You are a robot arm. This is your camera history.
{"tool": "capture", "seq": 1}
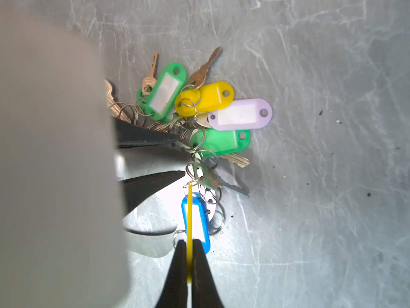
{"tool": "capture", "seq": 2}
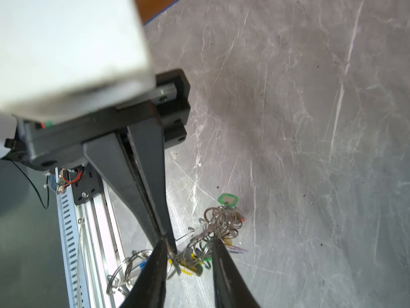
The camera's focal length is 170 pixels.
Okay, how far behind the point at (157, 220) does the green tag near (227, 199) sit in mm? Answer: 196
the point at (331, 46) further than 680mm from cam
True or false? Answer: false
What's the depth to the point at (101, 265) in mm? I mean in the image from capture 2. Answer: 317
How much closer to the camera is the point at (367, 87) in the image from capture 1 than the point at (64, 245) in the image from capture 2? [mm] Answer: 212
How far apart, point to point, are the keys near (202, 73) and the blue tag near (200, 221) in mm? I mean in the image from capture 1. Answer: 116
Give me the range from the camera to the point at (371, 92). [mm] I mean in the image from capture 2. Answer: 299
